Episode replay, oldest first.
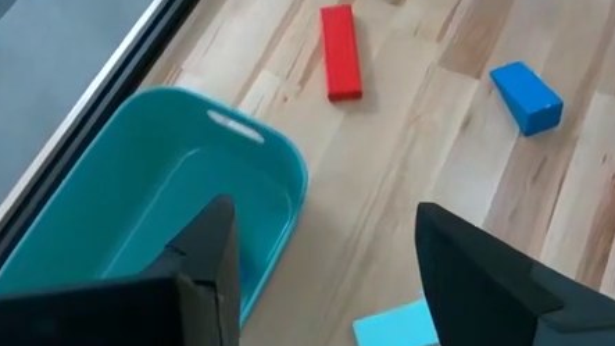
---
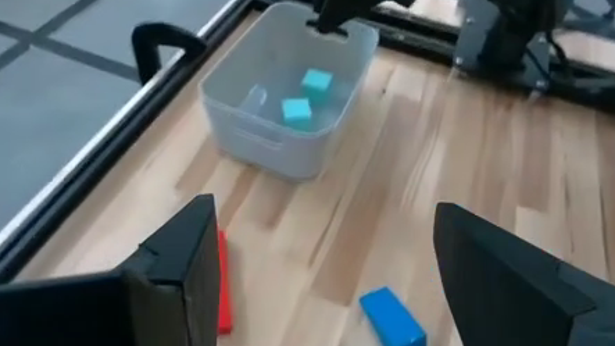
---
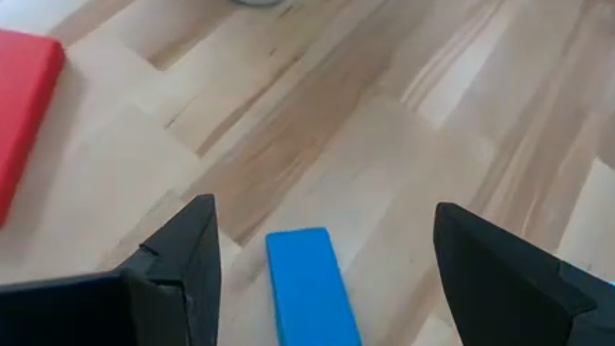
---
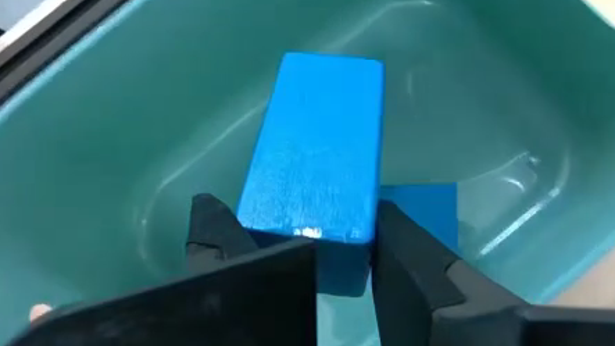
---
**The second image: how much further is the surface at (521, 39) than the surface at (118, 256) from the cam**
14.5 cm

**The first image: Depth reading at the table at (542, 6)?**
39.2 cm

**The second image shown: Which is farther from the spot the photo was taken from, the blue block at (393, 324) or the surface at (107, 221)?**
the surface at (107, 221)

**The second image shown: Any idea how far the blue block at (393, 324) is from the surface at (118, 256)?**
24.9 cm

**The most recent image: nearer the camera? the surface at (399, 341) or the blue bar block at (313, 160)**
the surface at (399, 341)

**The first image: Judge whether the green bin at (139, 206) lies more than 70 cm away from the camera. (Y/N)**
N

